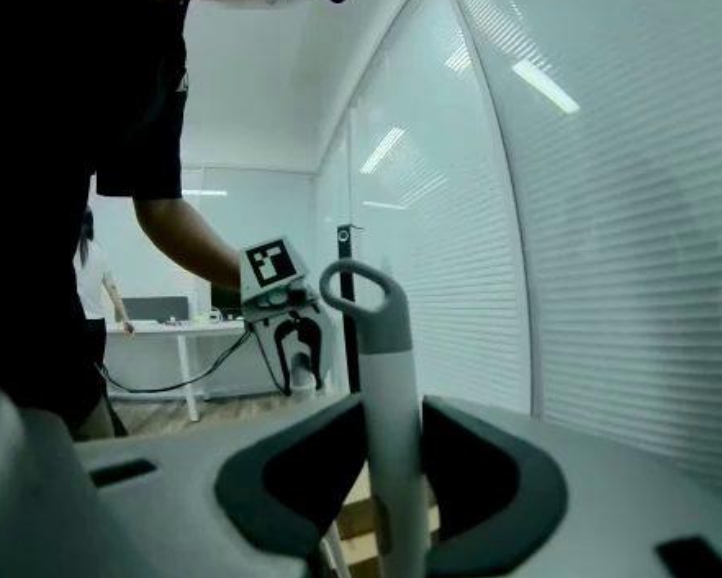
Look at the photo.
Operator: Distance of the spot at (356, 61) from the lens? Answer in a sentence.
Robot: Judging by eye, the spot at (356, 61) is 4.5 feet from the camera.
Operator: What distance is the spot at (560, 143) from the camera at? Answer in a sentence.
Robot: The spot at (560, 143) appears at a camera distance of 1.1 feet.
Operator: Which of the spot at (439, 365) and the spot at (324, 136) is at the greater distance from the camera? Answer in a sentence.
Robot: Of the two, the spot at (439, 365) and the spot at (324, 136), the farther is the spot at (324, 136).
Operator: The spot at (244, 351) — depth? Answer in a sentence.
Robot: Relative to the camera, the spot at (244, 351) sits at a depth of 7.9 feet.
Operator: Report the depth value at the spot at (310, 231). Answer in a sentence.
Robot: The spot at (310, 231) is at a depth of 8.4 feet.
